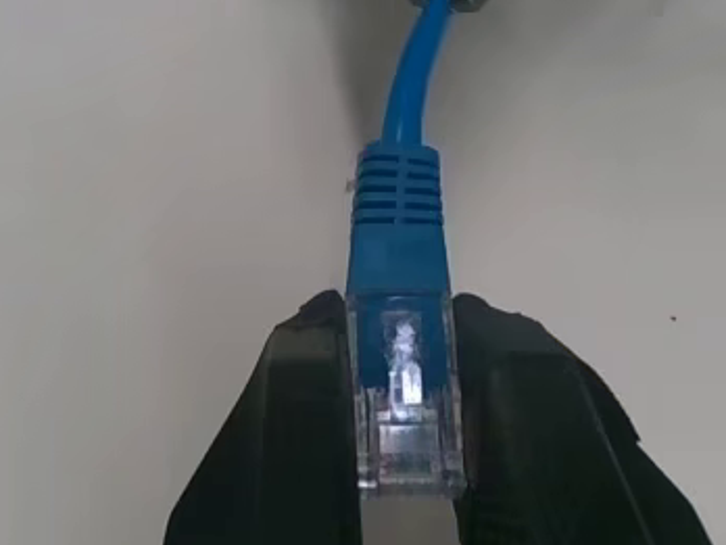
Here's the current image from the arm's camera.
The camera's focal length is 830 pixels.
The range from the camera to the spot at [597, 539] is 2.5 inches.
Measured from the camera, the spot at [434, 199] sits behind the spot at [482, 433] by 0.8 inches.
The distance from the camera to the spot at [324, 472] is 2.7 inches.
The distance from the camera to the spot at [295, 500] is 2.6 inches.
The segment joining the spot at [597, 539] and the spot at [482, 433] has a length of 0.7 inches.
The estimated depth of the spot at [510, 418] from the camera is 2.9 inches.
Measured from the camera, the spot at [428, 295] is 3.6 inches away.
